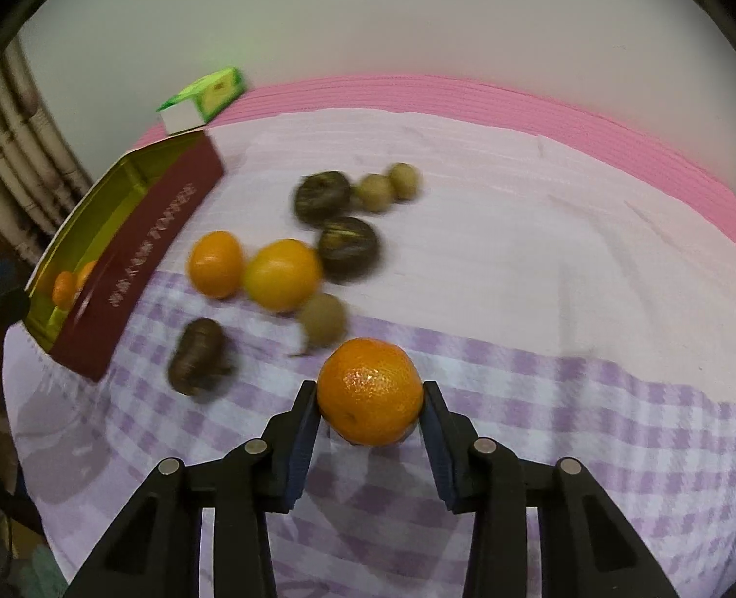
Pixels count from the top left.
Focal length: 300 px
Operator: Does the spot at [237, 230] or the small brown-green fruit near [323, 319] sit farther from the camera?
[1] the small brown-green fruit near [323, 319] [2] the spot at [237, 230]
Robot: 2
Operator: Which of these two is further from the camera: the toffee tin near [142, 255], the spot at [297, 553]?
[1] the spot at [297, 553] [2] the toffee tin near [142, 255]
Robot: 2
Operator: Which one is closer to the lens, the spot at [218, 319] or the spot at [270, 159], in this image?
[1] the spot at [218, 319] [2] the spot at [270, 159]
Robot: 1
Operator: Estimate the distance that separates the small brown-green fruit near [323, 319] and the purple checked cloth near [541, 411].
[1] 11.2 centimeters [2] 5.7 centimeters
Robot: 1
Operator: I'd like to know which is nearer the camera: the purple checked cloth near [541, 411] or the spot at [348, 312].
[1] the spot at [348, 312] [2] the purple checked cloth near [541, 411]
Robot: 2
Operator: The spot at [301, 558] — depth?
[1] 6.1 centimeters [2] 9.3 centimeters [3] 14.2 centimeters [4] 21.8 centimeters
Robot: 2
